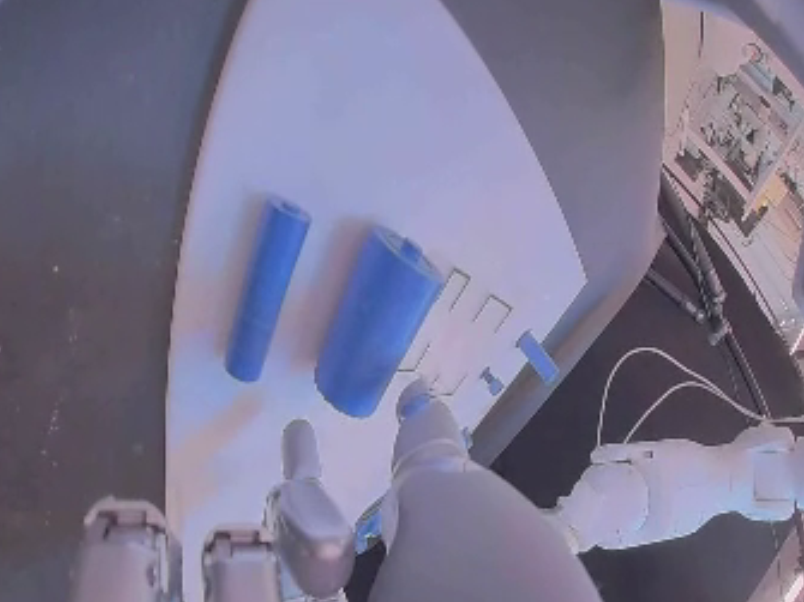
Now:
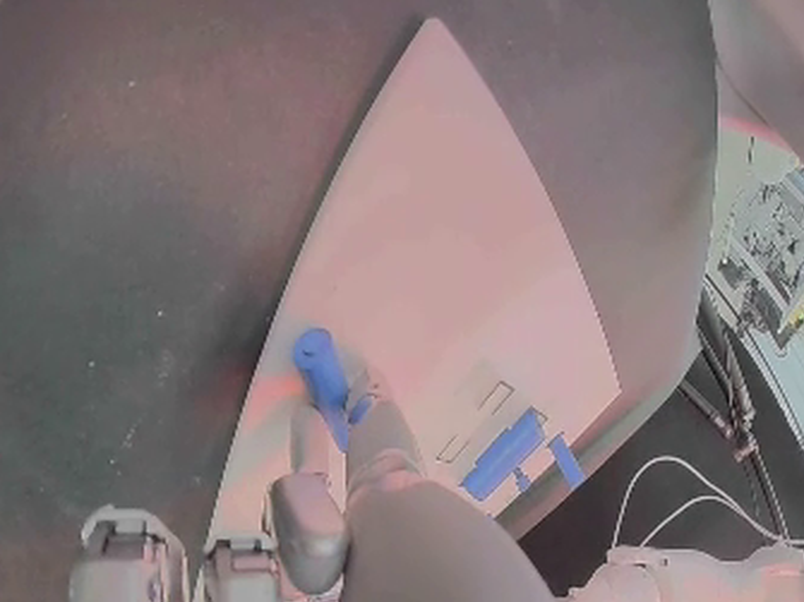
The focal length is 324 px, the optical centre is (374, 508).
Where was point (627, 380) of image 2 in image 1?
[593, 268]
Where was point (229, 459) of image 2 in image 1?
[166, 414]
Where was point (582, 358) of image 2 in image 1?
[543, 243]
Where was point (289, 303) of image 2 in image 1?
[195, 216]
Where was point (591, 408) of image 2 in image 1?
[559, 301]
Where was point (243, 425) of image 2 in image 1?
[172, 371]
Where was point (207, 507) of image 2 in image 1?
[156, 476]
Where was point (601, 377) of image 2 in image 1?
[566, 267]
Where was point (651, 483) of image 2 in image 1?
[629, 375]
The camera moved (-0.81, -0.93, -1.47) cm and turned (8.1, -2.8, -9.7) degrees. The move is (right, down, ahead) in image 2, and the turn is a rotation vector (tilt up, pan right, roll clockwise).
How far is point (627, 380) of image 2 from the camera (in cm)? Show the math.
Same point in image 1: (593, 268)
Lens distortion: too large to triangulate
Estimated depth ≈ 30.3 cm
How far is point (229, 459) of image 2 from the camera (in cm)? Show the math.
Same point in image 1: (166, 414)
Lens distortion: too large to triangulate
Estimated depth ≈ 13.3 cm
